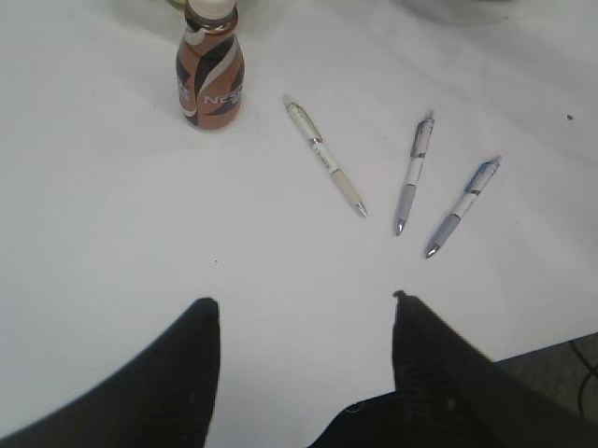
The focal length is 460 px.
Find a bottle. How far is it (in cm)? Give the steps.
Pixel: (210, 65)
Edge pixels: (176, 64), (243, 64)
Size in the image = 243 - 176 = 67 px
Real size ≈ 5.4 cm
Depth = focal length * real size / size in the image = 460 * 5.4 / 67 = 37.1 cm
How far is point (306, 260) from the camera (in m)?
0.434
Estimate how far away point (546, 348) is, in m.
0.465
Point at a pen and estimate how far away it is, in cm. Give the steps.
Pixel: (300, 117)
Edge pixels: (285, 95), (365, 215)
Size in the image = sqrt((365 - 285)^2 + (215 - 95)^2) = 144 px
Real size ≈ 15.0 cm
Depth = focal length * real size / size in the image = 460 * 15.0 / 144 = 47.9 cm
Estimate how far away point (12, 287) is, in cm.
37.9
